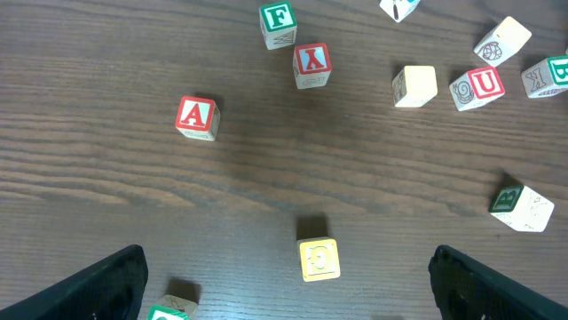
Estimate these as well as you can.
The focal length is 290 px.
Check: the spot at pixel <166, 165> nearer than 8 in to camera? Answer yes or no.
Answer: No
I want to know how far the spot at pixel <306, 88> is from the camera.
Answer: Roughly 293 mm.
